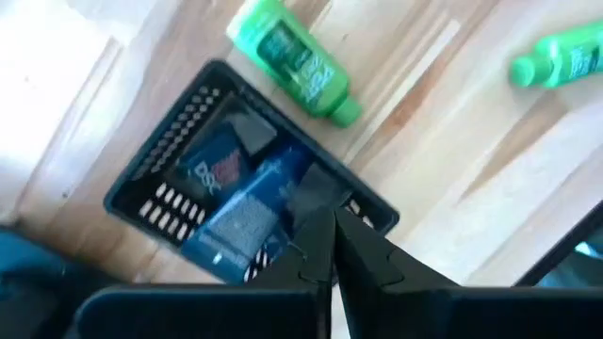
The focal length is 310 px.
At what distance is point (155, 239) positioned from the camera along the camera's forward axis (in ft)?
0.638

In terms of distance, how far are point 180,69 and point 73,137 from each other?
9.0 cm

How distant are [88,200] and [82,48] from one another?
4.27 inches

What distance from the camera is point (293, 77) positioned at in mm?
198

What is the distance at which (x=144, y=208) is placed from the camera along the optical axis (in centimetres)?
19.8

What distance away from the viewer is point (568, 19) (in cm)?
23.3

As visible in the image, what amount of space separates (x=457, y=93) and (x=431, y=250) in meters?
0.143

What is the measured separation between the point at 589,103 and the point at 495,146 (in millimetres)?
88

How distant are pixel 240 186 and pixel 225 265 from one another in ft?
0.176

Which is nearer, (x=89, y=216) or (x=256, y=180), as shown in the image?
(x=256, y=180)

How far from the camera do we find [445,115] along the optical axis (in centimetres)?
24.5

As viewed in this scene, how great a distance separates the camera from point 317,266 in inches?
2.55

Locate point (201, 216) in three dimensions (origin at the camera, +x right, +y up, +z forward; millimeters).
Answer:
(-76, -33, 228)

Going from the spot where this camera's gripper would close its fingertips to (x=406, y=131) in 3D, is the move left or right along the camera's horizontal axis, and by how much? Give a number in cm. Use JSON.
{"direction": "right", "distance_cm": 7.3}

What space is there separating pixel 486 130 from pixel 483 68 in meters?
0.051

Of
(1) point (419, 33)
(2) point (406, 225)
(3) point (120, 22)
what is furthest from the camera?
(2) point (406, 225)

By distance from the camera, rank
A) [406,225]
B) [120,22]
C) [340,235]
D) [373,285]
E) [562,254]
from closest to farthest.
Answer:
[373,285], [340,235], [120,22], [406,225], [562,254]

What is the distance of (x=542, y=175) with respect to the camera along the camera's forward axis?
0.902 ft

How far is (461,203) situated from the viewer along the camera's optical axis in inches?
10.74

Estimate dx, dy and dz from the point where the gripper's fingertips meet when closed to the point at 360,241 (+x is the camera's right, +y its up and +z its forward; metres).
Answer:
(0.004, 0.002, -0.033)

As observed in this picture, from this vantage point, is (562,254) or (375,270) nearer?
(375,270)

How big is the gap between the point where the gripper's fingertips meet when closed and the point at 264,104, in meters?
0.091

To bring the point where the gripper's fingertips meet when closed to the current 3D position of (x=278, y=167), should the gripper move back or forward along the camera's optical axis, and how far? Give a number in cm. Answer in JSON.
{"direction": "forward", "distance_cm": 9.6}

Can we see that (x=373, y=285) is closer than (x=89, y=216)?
Yes

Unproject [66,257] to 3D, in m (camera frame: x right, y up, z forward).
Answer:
(-0.173, -0.062, 0.220)

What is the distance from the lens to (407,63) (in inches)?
8.98

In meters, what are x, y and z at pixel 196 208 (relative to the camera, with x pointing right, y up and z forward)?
(-0.080, -0.027, 0.229)
